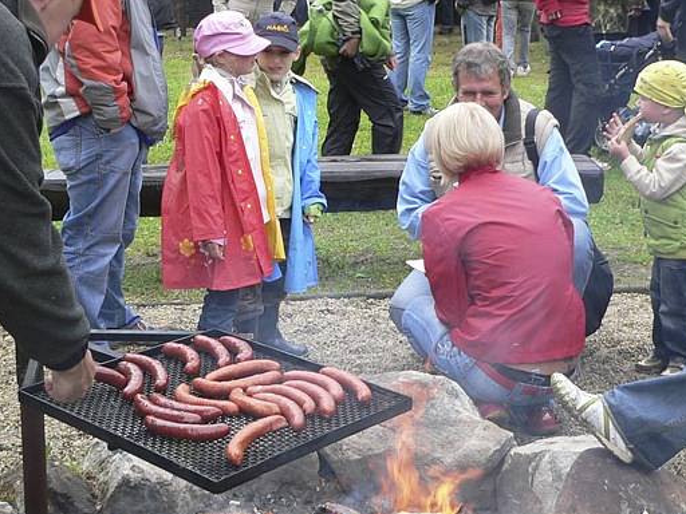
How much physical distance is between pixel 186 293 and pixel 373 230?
1784mm

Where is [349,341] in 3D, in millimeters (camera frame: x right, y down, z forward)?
(33, 465, 6422)

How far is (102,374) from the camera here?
139 inches

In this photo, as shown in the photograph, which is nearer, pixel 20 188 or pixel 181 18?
pixel 20 188

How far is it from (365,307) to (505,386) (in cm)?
207

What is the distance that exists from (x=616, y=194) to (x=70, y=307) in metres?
7.28

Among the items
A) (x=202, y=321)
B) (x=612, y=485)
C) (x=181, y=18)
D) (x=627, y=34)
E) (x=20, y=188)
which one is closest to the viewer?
(x=20, y=188)

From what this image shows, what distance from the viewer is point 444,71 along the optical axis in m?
15.4

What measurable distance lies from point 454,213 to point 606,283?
138 cm

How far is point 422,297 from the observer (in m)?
5.58

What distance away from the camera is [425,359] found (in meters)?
5.79

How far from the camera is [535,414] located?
514 cm

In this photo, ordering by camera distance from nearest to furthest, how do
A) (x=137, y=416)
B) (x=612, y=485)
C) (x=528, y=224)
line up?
(x=137, y=416)
(x=612, y=485)
(x=528, y=224)

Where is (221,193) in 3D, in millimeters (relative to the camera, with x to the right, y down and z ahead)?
(-573, -301, 5511)

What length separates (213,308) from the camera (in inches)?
224

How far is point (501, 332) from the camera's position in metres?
4.91

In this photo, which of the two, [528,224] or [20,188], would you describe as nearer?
[20,188]

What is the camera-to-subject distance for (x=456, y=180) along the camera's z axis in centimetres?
512

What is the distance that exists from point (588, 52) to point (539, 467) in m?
6.48

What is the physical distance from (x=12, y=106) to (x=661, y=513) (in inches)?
106

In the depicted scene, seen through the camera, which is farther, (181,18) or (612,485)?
(181,18)

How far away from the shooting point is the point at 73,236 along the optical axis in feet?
19.1

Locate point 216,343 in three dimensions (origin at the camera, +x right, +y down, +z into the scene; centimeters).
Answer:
(-41, 28, 379)
